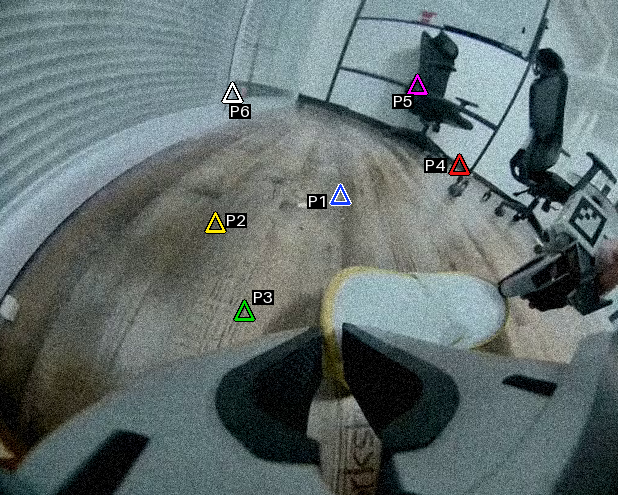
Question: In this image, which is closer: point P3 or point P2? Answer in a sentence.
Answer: Of point P3 and point P2, the camera is closer to point P3.

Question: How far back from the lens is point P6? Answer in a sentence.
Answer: Point P6 is at a depth of 0.520 meters.

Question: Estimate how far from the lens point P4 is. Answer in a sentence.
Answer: The camera sees point P4 at a depth of 1.644 meters.

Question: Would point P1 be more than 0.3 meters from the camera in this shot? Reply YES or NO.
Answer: YES

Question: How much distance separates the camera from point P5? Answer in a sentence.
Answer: The range from the camera to point P5 is 1.073 meters.

